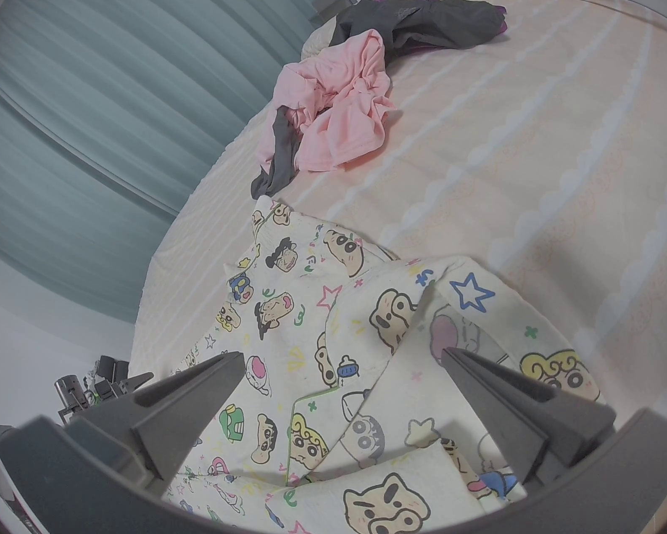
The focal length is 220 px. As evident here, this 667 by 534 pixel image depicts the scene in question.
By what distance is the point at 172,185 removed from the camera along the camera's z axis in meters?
1.206

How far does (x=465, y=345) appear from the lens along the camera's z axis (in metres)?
0.124

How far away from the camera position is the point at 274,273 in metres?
0.256

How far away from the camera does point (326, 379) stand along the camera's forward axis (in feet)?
0.581

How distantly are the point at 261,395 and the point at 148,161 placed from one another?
5.237 ft

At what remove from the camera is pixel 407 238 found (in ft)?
0.575

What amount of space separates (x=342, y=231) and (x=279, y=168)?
0.199 m

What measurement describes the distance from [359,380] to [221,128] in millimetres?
1508

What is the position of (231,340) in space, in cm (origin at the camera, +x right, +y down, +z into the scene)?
(-13.6, 10.0, 27.3)

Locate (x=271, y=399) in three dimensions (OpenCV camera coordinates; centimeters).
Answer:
(-6.2, 13.4, 20.0)

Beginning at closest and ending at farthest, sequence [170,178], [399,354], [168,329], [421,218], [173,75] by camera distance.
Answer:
[399,354], [421,218], [168,329], [173,75], [170,178]

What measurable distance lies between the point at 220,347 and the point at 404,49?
591mm

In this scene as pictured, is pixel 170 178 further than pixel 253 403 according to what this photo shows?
Yes

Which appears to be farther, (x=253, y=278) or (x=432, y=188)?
(x=253, y=278)

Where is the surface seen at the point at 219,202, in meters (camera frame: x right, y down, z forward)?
(-0.333, -0.181, 0.570)

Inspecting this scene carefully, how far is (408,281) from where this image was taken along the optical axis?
0.133m

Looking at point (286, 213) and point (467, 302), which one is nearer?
point (467, 302)

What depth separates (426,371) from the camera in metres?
0.134

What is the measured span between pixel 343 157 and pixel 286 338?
20.7cm

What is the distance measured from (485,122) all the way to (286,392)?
0.324 m

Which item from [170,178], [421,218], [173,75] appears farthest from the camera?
[170,178]

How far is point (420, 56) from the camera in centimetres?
26.2

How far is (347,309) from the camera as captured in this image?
0.169 metres
